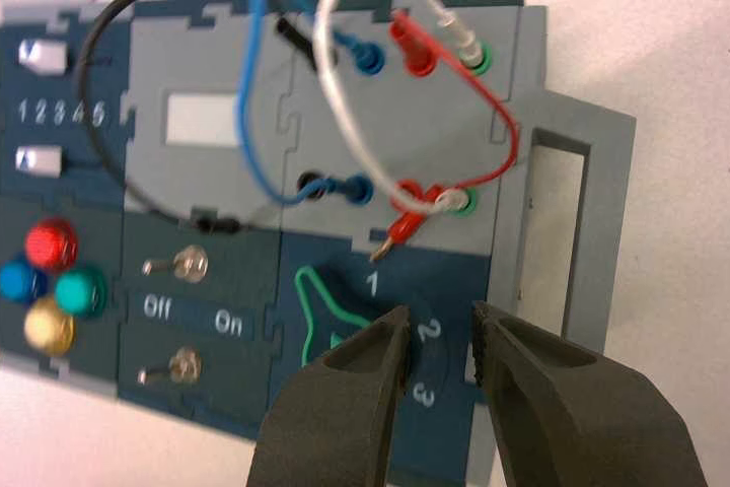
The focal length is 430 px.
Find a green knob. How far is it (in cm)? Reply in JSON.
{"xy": [79, 288], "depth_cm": 23.3}
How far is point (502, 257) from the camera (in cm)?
17.6
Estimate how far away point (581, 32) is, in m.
0.242
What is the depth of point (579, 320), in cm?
16.9
